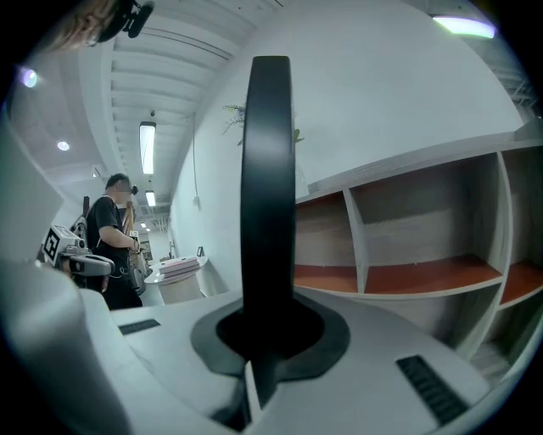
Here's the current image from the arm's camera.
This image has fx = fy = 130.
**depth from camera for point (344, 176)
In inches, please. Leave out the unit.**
12.1

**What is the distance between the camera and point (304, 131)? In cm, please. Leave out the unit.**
37.9

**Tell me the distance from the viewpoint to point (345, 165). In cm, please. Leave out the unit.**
31.1

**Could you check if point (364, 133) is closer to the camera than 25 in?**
yes

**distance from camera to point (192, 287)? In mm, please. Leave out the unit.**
761

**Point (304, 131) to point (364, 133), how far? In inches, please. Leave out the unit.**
7.6

